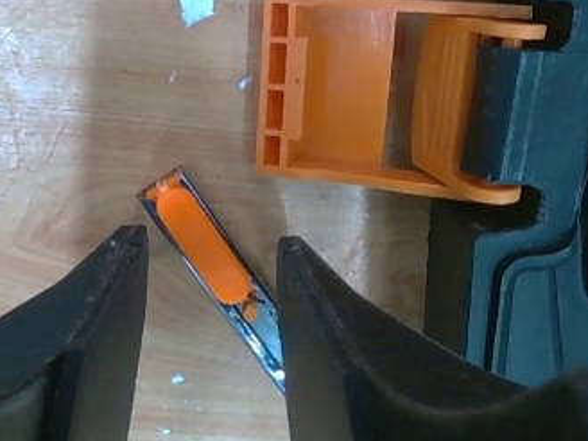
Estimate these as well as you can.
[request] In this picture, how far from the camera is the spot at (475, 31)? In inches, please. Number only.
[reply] 4.7
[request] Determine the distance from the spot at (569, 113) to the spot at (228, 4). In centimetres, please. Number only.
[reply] 6.5
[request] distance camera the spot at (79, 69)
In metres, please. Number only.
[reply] 0.134
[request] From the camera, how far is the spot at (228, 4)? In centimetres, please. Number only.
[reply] 13.5
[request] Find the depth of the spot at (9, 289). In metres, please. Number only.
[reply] 0.147
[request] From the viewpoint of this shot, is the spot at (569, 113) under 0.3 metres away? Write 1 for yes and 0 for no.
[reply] 1
